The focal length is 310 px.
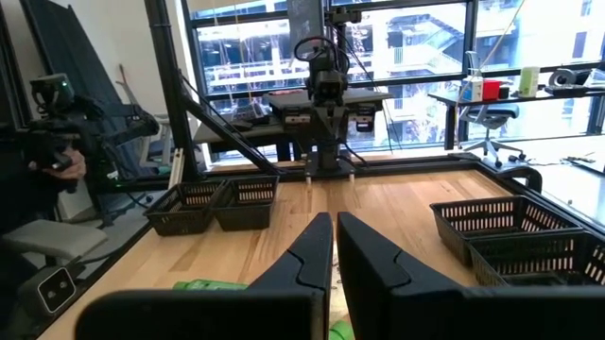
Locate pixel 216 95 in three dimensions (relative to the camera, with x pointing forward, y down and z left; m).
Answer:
(3.508, -0.858, 1.048)

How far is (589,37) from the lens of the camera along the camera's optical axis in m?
3.129

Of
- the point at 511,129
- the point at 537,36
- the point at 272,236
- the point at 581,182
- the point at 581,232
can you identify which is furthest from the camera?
the point at 511,129

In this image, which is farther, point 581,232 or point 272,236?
point 272,236

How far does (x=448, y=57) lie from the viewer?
11.283 feet

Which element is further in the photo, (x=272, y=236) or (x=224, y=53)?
(x=224, y=53)

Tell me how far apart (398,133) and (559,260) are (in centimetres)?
351.5

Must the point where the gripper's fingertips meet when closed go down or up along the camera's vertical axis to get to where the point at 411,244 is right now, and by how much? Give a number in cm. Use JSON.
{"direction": "down", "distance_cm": 9.6}

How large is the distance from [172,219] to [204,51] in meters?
3.317

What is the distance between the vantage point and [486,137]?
3.397 meters

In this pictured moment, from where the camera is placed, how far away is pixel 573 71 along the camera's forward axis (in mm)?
2299

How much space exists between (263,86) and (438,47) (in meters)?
2.009

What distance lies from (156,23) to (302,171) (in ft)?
1.532

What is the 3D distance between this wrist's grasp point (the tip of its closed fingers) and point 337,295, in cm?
27.0

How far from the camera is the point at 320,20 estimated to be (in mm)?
1215

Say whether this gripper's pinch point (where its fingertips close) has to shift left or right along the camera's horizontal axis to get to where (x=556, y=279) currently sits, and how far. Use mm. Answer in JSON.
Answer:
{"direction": "right", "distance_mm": 295}

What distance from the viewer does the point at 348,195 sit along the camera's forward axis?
0.673 metres

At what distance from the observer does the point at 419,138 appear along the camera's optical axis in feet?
12.128

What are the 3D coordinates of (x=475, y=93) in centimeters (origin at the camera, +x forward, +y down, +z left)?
(219.2, -55.9, -120.5)

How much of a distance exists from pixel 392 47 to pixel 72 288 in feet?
12.004

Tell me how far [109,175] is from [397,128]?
3.387m

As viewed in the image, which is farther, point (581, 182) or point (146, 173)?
point (581, 182)

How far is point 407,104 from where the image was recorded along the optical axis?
3619mm

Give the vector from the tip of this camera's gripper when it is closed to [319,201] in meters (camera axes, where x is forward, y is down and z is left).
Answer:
(0.544, 0.047, -0.012)

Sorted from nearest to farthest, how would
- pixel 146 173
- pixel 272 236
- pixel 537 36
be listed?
pixel 272 236
pixel 146 173
pixel 537 36

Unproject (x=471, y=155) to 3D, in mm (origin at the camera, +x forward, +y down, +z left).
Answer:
(802, -40, -428)

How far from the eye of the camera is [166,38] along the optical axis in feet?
2.189
